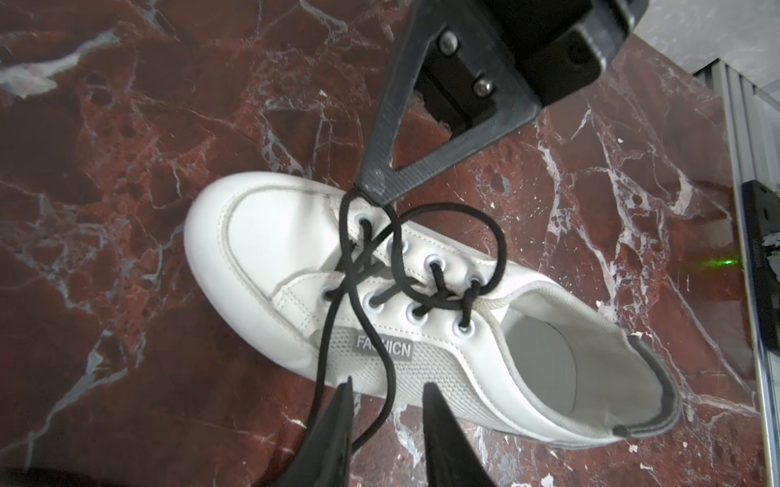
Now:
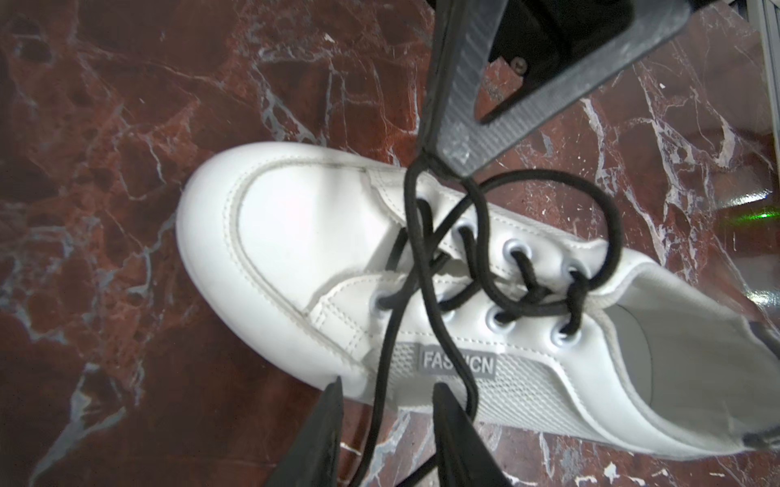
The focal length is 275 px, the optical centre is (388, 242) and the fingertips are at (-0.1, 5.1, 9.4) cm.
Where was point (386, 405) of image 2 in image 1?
[326, 377]
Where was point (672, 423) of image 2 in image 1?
[554, 411]
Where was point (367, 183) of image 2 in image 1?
[328, 205]
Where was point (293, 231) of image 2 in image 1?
[268, 237]
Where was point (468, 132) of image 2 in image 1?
[384, 175]
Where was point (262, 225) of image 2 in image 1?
[246, 230]
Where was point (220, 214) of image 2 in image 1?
[216, 220]
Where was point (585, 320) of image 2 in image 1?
[475, 316]
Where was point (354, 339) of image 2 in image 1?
[305, 321]
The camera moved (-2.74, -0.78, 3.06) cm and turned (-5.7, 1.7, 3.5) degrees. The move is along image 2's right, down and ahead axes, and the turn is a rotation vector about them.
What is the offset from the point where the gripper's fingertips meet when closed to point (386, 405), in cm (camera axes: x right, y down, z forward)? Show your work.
In image 1: (326, 377)
Lens distortion: small
Without the rotation = (326, 377) rotated by (5.7, -1.7, -3.5) degrees = (327, 349)
Disparity in x = 327 - 386 = -59 px
Pixels from centre = 327 - 388 = -61 px
Depth = (focal length · move right - pixels from centre · move ahead) / disparity = (275 · (-2.74) - (-61) · 3.06) / (-59) = (-753.5 - (-186.66)) / (-59) = -566.84 / (-59) = 9.6 cm
Right of the camera ≈ -0.1 cm
Down from the camera ≈ 5.3 cm
From the fingertips = (right, down, depth) - fingertips = (-0.1, 5.3, 9.6) - (-0.1, 5.1, 9.4) = (0.0, 0.2, 0.2) cm
Would the fingertips close on that exact spot? yes
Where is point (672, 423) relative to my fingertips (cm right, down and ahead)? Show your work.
In image 1: (554, 411)
Lens distortion: small
Without the rotation = (554, 411) rotated by (5.7, -1.7, -3.5) degrees = (543, 364)
Disparity in x = 543 - 672 = -129 px
Pixels from centre = 543 - 388 = 155 px
Depth = (focal length · move right - pixels from centre · move ahead) / disparity = (275 · (-2.74) - 155 · 3.06) / (-129) = (-753.5 - 474.3) / (-129) = -1227.8 / (-129) = 9.5 cm
Right of the camera ≈ 9.9 cm
Down from the camera ≈ 5.9 cm
From the fingertips = (right, down, depth) - fingertips = (9.9, 5.9, 9.5) - (-0.1, 5.1, 9.4) = (10.0, 0.8, 0.1) cm
Would the fingertips close on that exact spot? no
